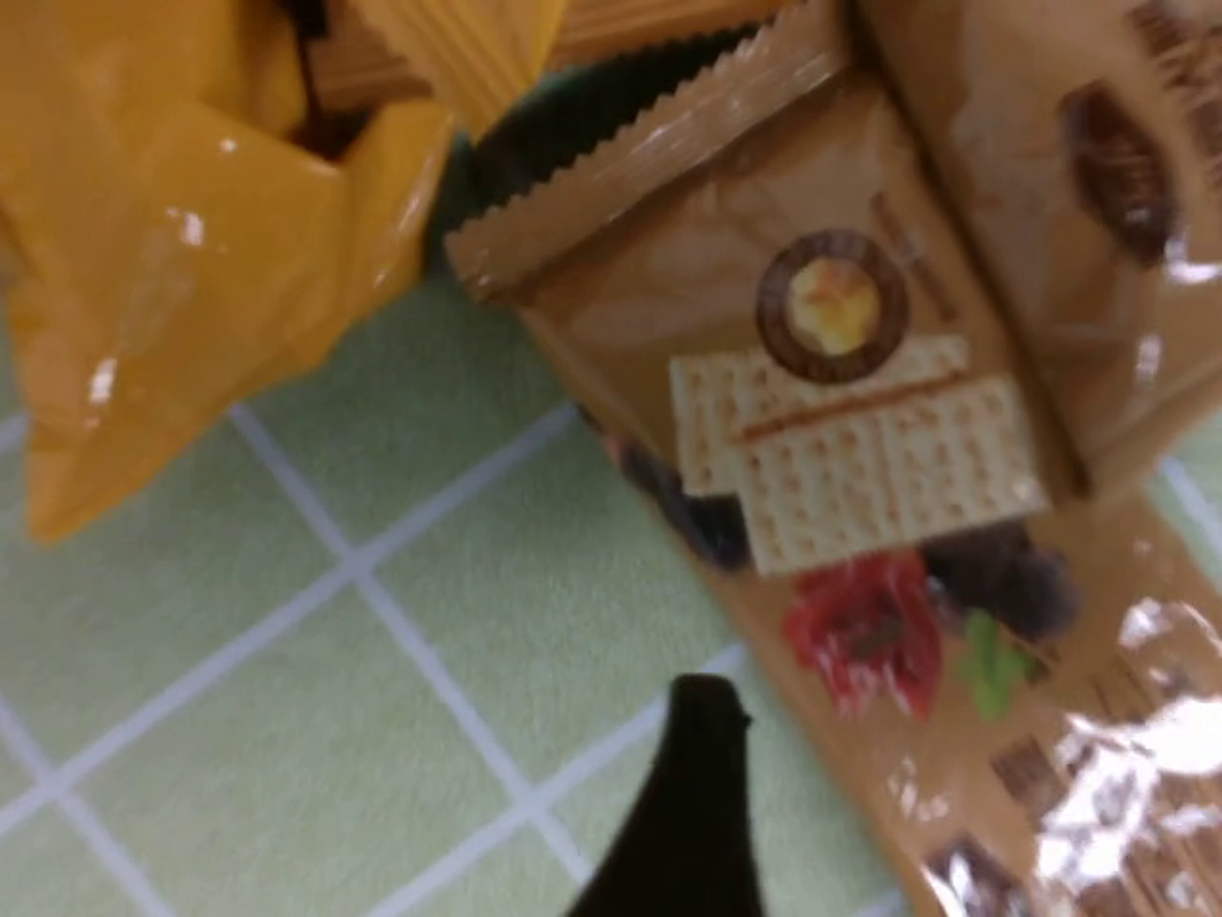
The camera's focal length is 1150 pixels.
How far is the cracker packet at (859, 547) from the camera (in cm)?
14.3
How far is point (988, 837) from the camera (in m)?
0.15
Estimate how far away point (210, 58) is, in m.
0.12
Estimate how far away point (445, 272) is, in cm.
15.6
